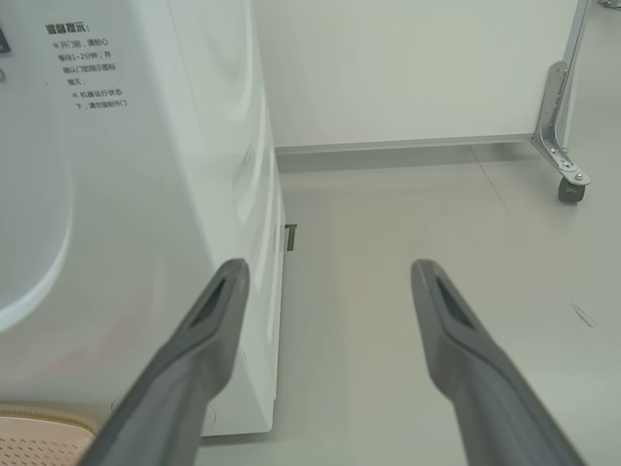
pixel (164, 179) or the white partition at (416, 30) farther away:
The white partition at (416, 30).
